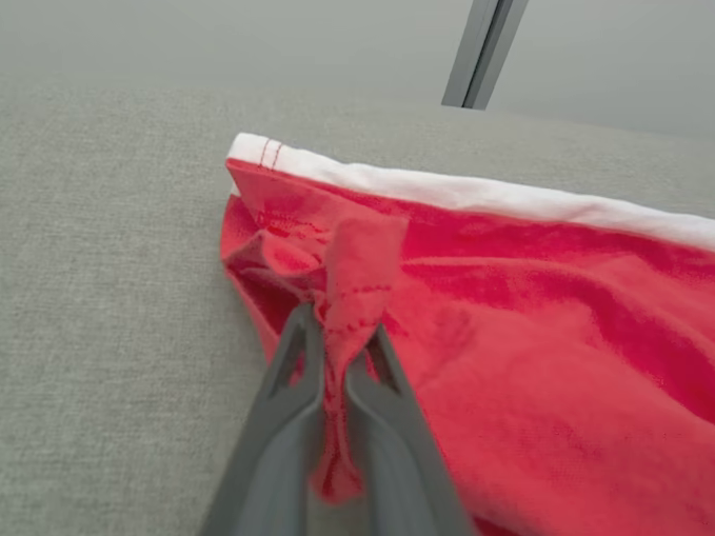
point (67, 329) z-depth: 16.2 cm
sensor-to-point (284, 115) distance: 30.5 cm
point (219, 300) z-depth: 18.1 cm
